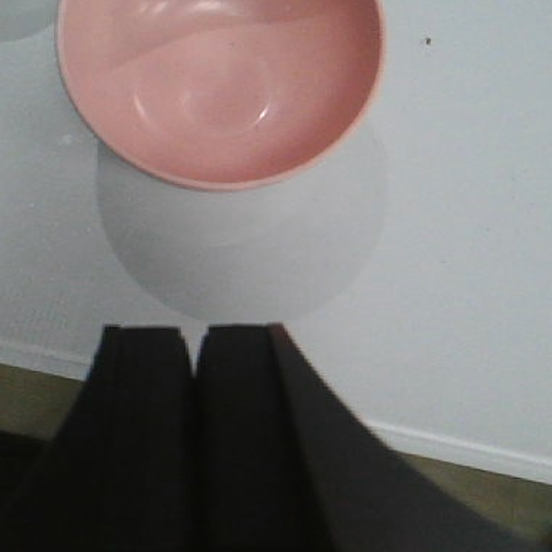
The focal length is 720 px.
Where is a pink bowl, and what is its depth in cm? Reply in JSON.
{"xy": [222, 24], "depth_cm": 34.7}
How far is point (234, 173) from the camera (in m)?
0.312
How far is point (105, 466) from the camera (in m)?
0.079
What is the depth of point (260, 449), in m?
0.084
